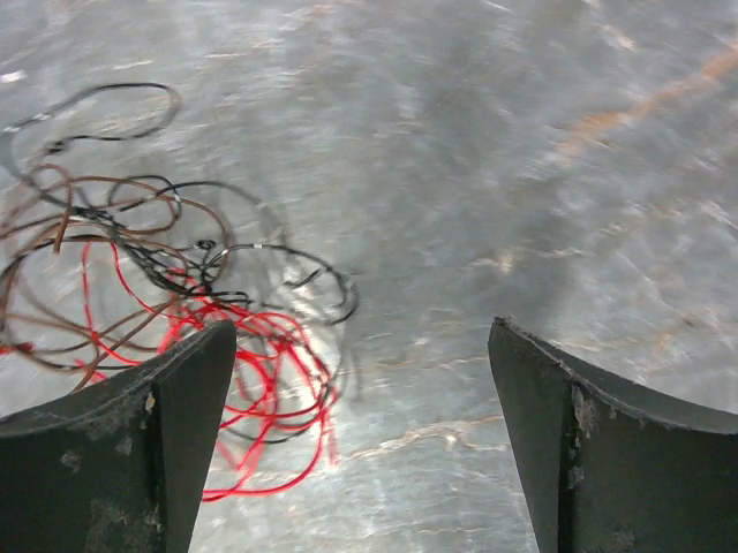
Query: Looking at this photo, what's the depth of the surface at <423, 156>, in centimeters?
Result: 18.7 centimeters
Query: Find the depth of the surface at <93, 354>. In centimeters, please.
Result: 23.1 centimeters
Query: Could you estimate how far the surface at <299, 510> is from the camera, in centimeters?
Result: 21.7 centimeters
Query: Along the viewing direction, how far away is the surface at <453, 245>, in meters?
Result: 0.189 meters
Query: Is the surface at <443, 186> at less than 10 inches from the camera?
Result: Yep
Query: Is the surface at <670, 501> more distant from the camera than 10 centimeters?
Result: Nope
